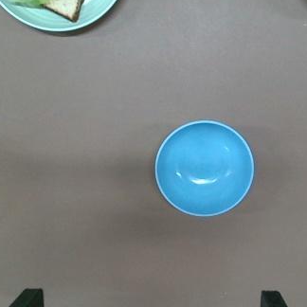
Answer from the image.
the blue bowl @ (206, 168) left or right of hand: right
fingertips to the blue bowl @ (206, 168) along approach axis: 39.0 centimetres
